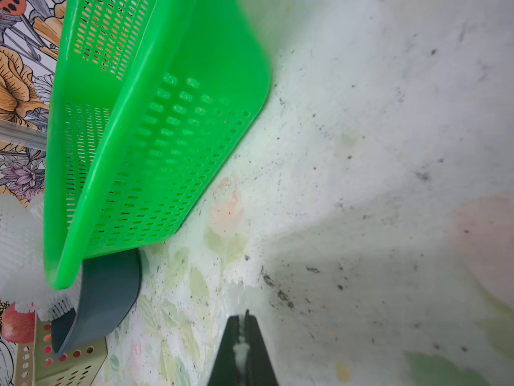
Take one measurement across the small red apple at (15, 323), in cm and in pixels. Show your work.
True span ≈ 4.6 cm
Opposite edges: (2, 323), (34, 324)
Span in the image = √((34 - 2)² + (324 - 323)²) = 32 px
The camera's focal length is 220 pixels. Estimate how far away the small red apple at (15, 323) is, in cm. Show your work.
Distance from the camera = focal length · true span / span in the image = 220 · 4.6 / 32 = 31.6 cm
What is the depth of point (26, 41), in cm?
45.8
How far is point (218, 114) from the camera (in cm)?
13.7
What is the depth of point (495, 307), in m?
0.081
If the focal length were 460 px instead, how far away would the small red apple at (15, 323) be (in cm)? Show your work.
Distance from the camera = focal length · true span / span in the image = 460 · 4.6 / 32 = 66.1 cm
